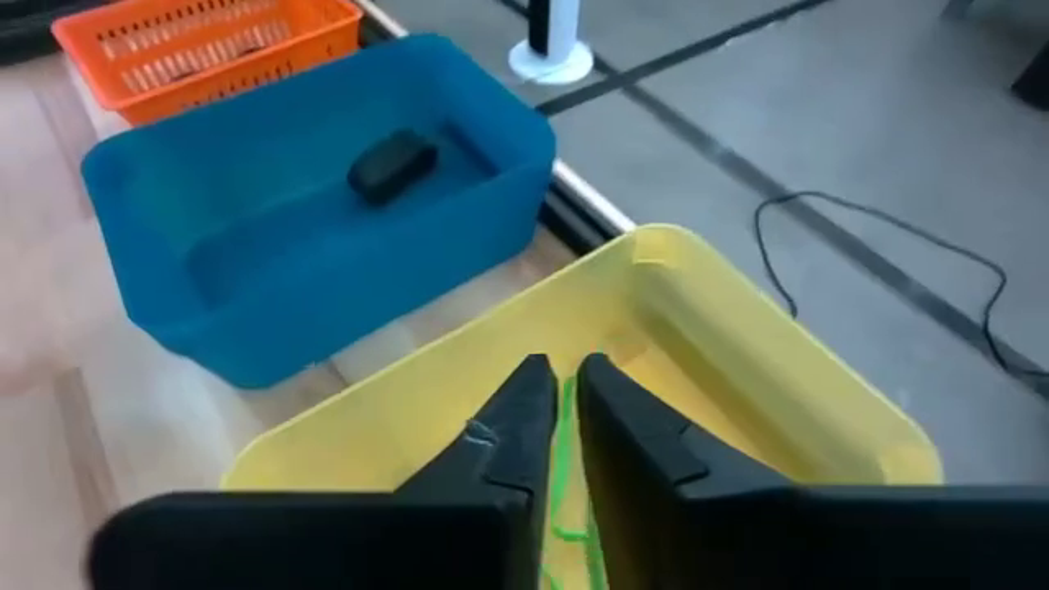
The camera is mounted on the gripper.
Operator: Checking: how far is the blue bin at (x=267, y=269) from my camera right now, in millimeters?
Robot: 279 mm
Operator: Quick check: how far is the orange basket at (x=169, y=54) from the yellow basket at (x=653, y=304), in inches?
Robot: 14.2 in
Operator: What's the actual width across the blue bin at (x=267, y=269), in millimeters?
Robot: 185 mm
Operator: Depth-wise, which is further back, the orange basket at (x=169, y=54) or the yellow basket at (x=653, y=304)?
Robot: The orange basket
